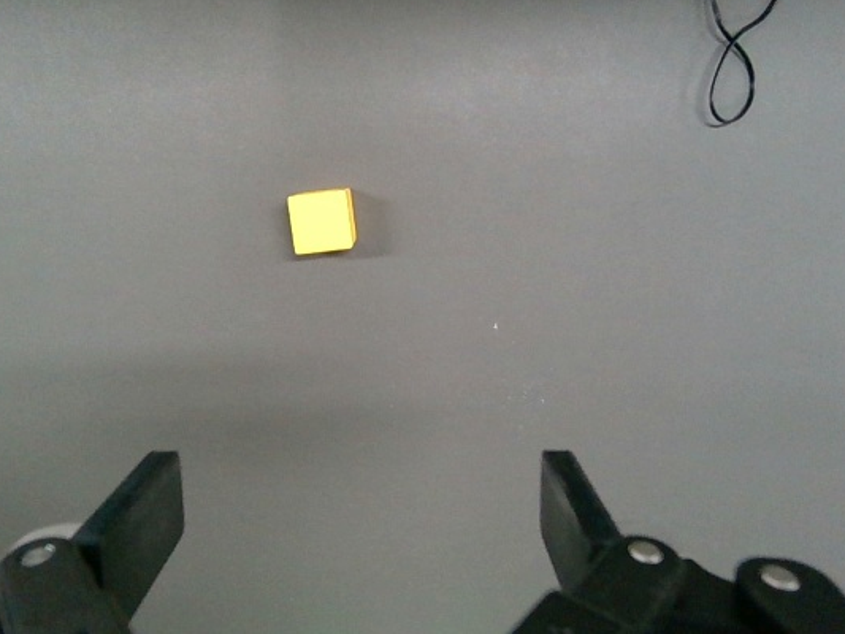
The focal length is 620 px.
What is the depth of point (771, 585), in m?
0.094
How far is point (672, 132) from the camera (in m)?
0.554
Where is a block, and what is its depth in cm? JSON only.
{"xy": [324, 225], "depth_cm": 51.7}
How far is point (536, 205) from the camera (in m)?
0.563
